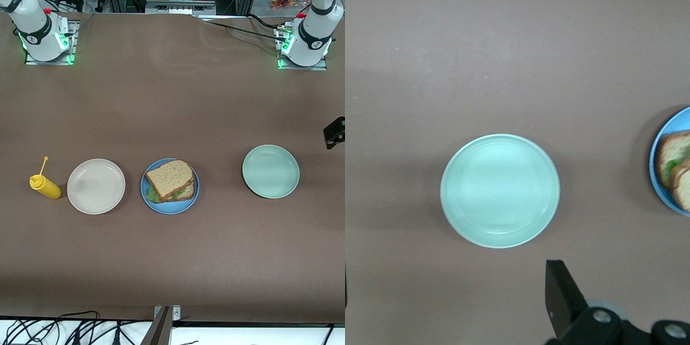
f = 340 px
(1) lateral delta fingertips to the pale green plate at (499, 190)
No need to be exact.
Solution: right 6 cm
(2) How far does the hand have to reach forward to get level with the pale green plate at (499, 190)? No need to be exact.
Solution: about 42 cm
